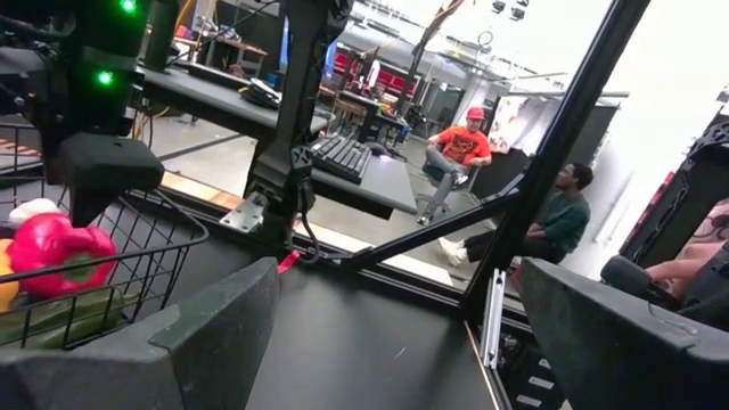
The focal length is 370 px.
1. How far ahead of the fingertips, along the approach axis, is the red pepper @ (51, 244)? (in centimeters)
20 centimeters
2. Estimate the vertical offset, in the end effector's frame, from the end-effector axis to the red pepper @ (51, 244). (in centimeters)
9 centimeters down
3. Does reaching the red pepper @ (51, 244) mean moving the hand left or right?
left
